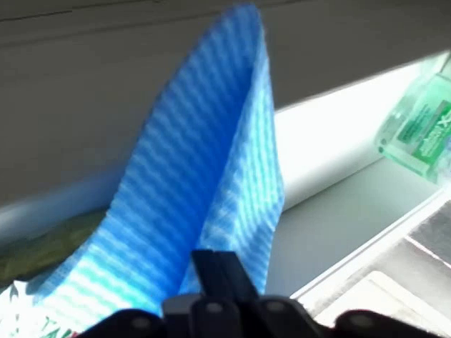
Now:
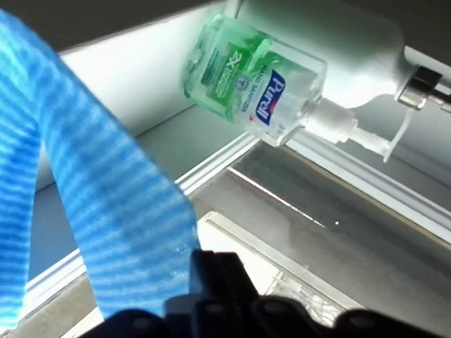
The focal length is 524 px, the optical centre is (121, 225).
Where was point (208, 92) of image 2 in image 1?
[408, 149]
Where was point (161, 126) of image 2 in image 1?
[346, 182]
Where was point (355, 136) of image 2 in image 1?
out of view
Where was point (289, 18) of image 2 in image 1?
out of view
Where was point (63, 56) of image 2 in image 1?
[297, 106]
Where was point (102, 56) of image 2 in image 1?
[325, 107]
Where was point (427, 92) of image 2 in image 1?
out of view
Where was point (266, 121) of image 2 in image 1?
out of view
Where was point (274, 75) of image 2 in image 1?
out of view
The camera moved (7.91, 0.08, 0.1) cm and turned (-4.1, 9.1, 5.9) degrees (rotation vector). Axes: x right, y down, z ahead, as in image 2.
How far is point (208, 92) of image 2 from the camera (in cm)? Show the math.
In image 1: (408, 149)
Lens distortion: small
Without the rotation = (408, 149) rotated by (4.1, -9.1, -5.9) degrees = (301, 93)
Parallax in x = 301 − 208 = 93 px
Pixels from centre = 301 − 121 = 180 px
Depth = (focal length × move right − pixels from centre × move ahead) / parallax = (524 × 7.91 − 180 × 0.1) / 93 = (4144.84 − 18) / 93 = 4126.84 / 93 = 44.4 cm
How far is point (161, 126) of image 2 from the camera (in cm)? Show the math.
In image 1: (346, 182)
Lens distortion: small
Without the rotation = (346, 182) rotated by (4.1, -9.1, -5.9) degrees = (248, 129)
Parallax in x = 248 − 161 = 87 px
Pixels from centre = 248 − 121 = 127 px
Depth = (focal length × move right − pixels from centre × move ahead) / parallax = (524 × 7.91 − 127 × 0.1) / 87 = (4144.84 − 12.7) / 87 = 4132.14 / 87 = 47.5 cm
